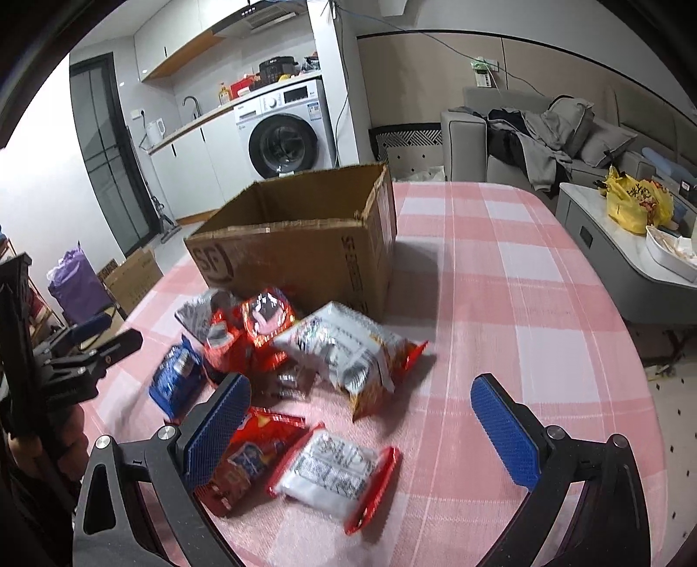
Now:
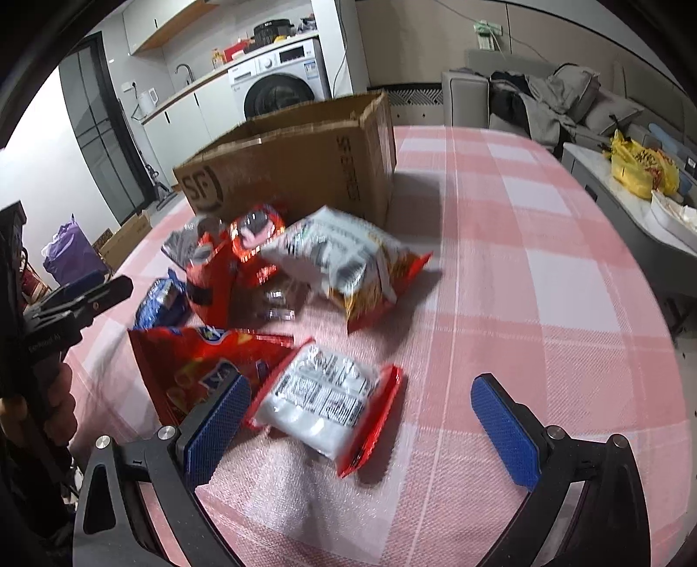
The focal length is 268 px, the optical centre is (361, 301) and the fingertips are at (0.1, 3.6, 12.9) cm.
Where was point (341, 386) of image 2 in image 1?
[348, 467]
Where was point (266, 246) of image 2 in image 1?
[279, 338]
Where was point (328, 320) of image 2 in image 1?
[335, 402]
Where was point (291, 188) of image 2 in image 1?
[298, 273]
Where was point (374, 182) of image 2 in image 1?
[376, 275]
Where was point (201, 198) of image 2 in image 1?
[212, 270]
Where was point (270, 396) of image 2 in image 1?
[289, 472]
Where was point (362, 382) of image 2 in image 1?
[365, 465]
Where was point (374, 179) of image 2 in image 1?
[376, 271]
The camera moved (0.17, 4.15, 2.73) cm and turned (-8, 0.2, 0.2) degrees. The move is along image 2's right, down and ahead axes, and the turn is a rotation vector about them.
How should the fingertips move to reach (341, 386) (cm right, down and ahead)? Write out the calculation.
Match in image 1: (348, 467)
Lens distortion: too large to triangulate
Depth by eye ≈ 13.6 cm
Right of the camera = (x - centre x) × depth / focal length = (341 - 361) × 13.6 / 268 = -1.0 cm
Down from the camera = (y - centre y) × depth / focal length = (386 - 301) × 13.6 / 268 = 4.3 cm
Offset = (right, down, depth) - fingertips = (-1.0, 4.3, 13.6) - (0.1, 3.6, 12.9) = (-1.1, 0.7, 0.7) cm
Would closing now pinch that exact spot? yes
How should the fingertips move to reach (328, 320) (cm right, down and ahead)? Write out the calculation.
Match in image 1: (335, 402)
Lens distortion: too large to triangulate
Depth by eye ≈ 20.0 cm
Right of the camera = (x - centre x) × depth / focal length = (328 - 361) × 20.0 / 268 = -2.5 cm
Down from the camera = (y - centre y) × depth / focal length = (320 - 301) × 20.0 / 268 = 1.4 cm
Offset = (right, down, depth) - fingertips = (-2.5, 1.4, 20.0) - (0.1, 3.6, 12.9) = (-2.6, -2.2, 7.1) cm
Would closing now pinch that exact spot? no
